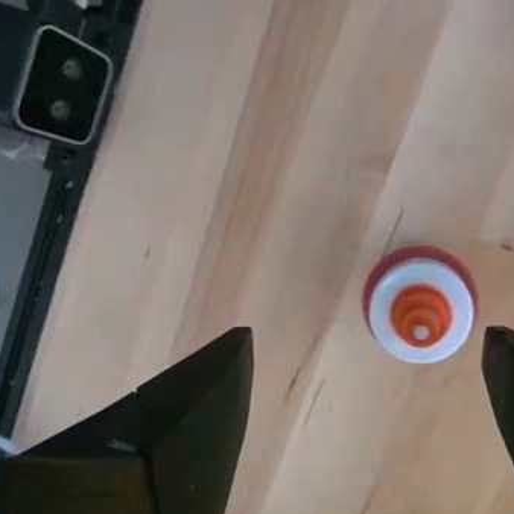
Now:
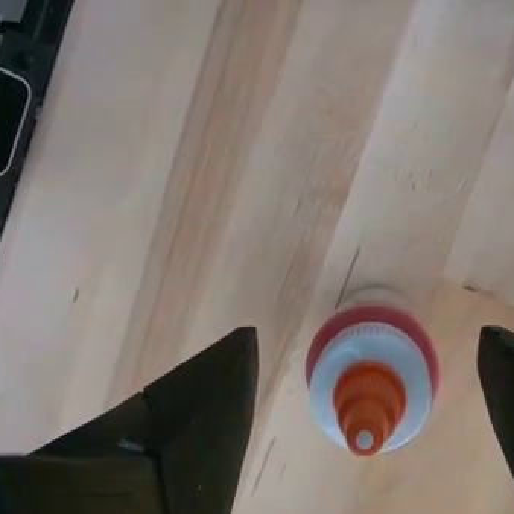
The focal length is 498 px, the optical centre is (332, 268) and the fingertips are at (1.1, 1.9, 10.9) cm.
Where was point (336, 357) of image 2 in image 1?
[389, 287]
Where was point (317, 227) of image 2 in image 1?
[364, 190]
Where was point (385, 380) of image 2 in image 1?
[436, 297]
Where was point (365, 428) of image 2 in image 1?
[422, 324]
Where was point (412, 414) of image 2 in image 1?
[458, 326]
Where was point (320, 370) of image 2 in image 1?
[375, 300]
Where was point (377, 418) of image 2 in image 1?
[432, 319]
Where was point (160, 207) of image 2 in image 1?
[223, 173]
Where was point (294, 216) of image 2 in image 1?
[343, 181]
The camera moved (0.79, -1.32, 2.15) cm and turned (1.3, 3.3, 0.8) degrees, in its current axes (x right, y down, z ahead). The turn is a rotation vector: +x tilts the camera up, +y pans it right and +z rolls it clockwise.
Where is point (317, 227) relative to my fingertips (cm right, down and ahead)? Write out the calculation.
In image 1: (364, 190)
Lens distortion: small
Without the rotation = (364, 190) rotated by (-1.3, -3.3, -0.8) degrees = (334, 201)
Shift in y = 201 - 227 = -26 px
Pixels from centre = 201 - 268 = -67 px
Depth = (focal length · move down - pixels from centre · move ahead) / shift = (498 · (-1.32) - (-67) · 2.15) / (-26) = (-657.36 - (-144.05)) / (-26) = -513.31 / (-26) = 19.7 cm
Right of the camera = (x - centre x) · depth / focal length = (317 - 332) · 19.7 / 498 = -0.6 cm
Down from the camera = (y - centre y) · depth / focal length = (227 - 268) · 19.7 / 498 = -1.6 cm
Offset = (right, down, depth) - fingertips = (-0.6, -1.6, 19.7) - (1.1, 1.9, 10.9) = (-1.7, -3.5, 8.8) cm
Between the fingers? no
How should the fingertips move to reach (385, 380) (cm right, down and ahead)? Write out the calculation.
In image 1: (436, 297)
Lens distortion: small
Without the rotation = (436, 297) rotated by (-1.3, -3.3, -0.8) degrees = (407, 307)
Shift in y = 307 - 380 = -73 px
Pixels from centre = 307 - 268 = 39 px
Depth = (focal length · move down - pixels from centre · move ahead) / shift = (498 · (-1.32) - 39 · 2.15) / (-73) = (-657.36 - 83.85) / (-73) = -741.21 / (-73) = 10.2 cm
Right of the camera = (x - centre x) · depth / focal length = (385 - 332) · 10.2 / 498 = 1.1 cm
Down from the camera = (y - centre y) · depth / focal length = (380 - 268) · 10.2 / 498 = 2.3 cm
Offset = (right, down, depth) - fingertips = (1.1, 2.3, 10.2) - (1.1, 1.9, 10.9) = (0.0, 0.4, -0.7) cm
Between the fingers? yes
